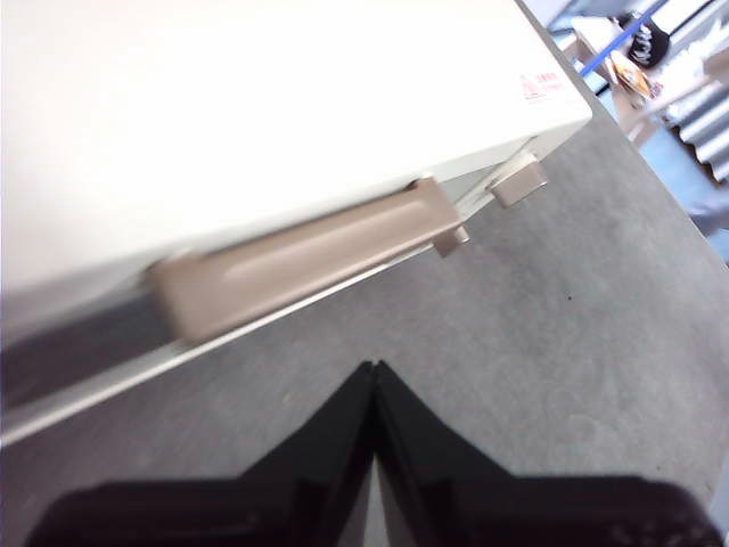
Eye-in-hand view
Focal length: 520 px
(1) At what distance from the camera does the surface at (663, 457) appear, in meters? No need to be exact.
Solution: 0.53 meters
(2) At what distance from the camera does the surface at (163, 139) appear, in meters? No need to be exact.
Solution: 0.17 meters
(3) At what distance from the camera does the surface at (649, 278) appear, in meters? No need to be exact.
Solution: 0.66 meters
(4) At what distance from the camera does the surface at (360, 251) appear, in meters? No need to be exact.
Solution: 0.20 meters
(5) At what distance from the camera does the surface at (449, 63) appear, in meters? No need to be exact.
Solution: 0.27 meters
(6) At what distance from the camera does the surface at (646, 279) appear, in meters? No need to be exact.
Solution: 0.65 meters
